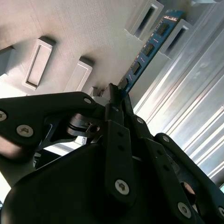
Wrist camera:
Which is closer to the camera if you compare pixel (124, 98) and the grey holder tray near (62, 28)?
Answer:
pixel (124, 98)
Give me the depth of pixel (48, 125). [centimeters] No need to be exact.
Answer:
9 centimeters
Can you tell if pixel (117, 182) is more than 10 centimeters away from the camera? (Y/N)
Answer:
N
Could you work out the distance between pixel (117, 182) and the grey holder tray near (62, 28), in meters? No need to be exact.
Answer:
0.17 meters
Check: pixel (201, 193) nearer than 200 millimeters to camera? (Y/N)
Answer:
Y
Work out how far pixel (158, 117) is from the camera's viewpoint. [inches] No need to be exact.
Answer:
10 inches
